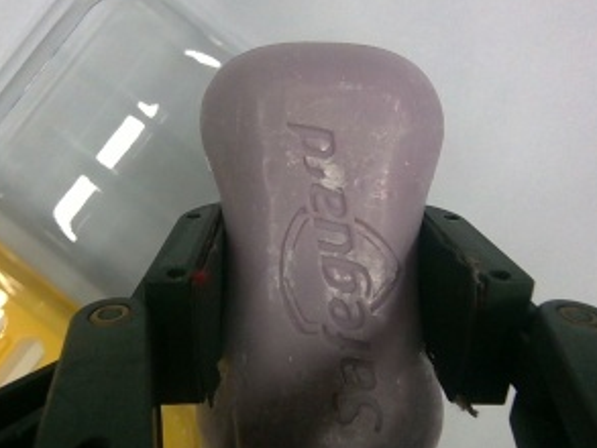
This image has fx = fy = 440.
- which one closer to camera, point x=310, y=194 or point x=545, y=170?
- point x=310, y=194
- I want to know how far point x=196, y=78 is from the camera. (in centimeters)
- 16.0 cm
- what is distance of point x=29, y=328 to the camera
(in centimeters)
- 14.7 cm
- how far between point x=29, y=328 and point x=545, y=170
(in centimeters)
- 19.3 cm
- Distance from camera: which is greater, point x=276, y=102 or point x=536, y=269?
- point x=536, y=269
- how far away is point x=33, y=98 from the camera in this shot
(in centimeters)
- 15.6 cm
